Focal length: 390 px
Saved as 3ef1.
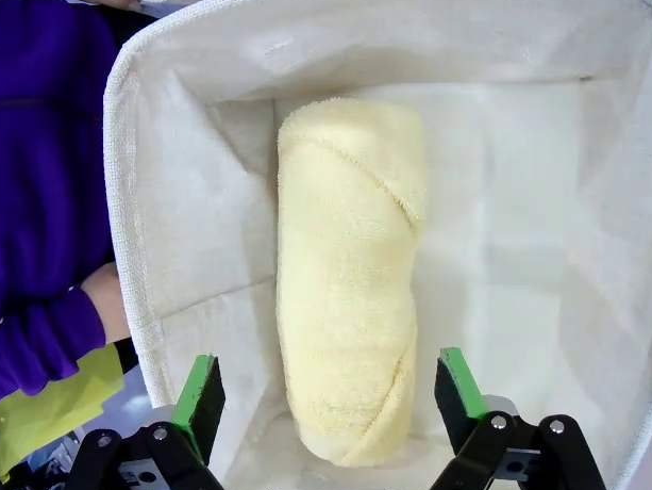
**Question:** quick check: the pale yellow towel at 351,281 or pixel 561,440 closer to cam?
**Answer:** Pixel 561,440

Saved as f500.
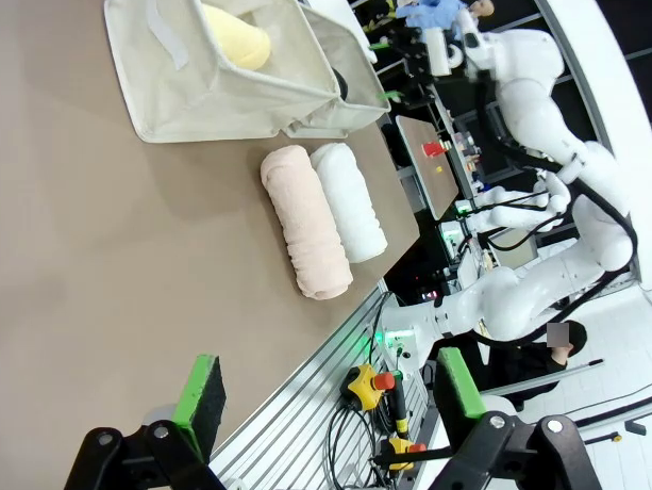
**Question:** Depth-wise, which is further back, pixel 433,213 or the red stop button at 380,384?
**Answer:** Pixel 433,213

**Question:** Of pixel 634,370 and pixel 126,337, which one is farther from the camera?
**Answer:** Pixel 634,370

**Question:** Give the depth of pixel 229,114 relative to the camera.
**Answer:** 436 millimeters

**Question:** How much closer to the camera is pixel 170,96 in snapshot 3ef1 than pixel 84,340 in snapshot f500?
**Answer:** 93 millimeters

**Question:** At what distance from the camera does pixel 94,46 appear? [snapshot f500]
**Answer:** 337 millimeters

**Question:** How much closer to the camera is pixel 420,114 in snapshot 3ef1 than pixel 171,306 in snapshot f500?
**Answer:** 134 millimeters

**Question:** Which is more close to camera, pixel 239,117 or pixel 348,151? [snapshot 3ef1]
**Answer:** Pixel 348,151

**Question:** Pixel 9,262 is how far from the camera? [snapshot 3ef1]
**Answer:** 273 millimeters

